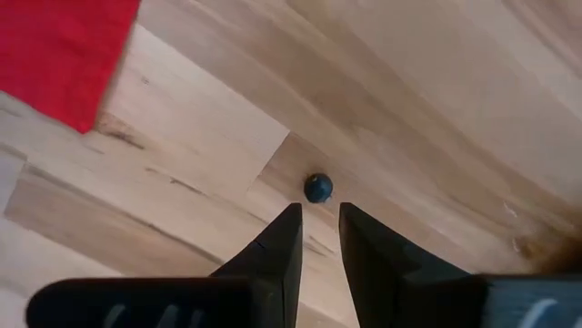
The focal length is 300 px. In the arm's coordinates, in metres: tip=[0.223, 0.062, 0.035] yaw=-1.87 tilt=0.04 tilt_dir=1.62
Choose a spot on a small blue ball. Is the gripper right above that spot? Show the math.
Small blue ball: pixel (317, 188)
Spot straight below the gripper: (320, 165)
Gap right in the picture ≈ -0.001 m
Gap up in the picture ≈ -0.008 m
Picture right, in the arm's axes = (cos(yaw), sin(yaw)) = (cos(-1.87), sin(-1.87)) = (-0.295, -0.956)
Picture up, in the arm's axes = (-sin(yaw), cos(yaw)) = (0.956, -0.295)
Move = gap right * picture right + gap up * picture up = -0.001 * (-0.295, -0.956) + (-0.008) * (0.956, -0.295) = (-0.007, 0.003) m
Target = tip + move = (0.223, 0.062) + (-0.007, 0.003) = (0.216, 0.065) m
Distance to move = sqrt((-0.007)^2 + 0.003^2) = 0.008 m
Lined up (within 0.02 m)? 0.008 < 0.02, so yes
